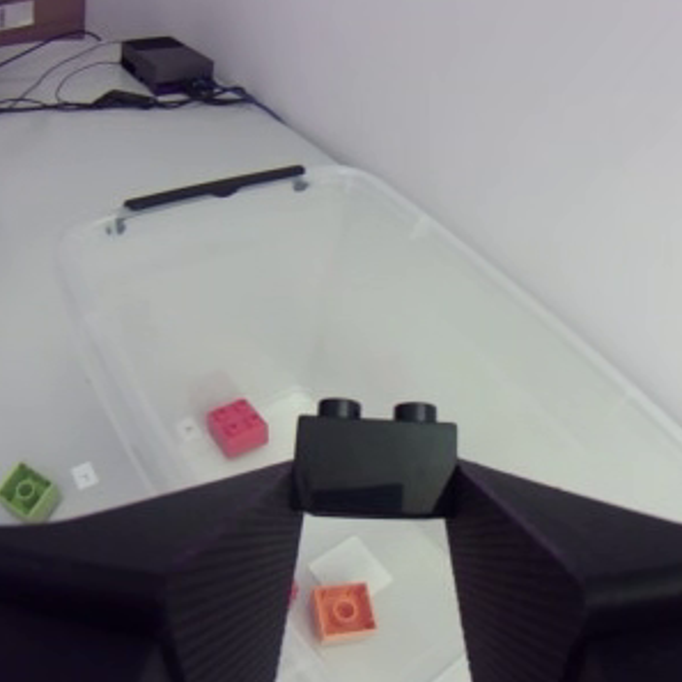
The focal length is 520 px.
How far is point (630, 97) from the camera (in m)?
0.41
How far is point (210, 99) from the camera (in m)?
0.79
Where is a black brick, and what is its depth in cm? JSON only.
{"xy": [377, 446], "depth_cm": 9.9}
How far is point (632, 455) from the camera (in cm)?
21.9
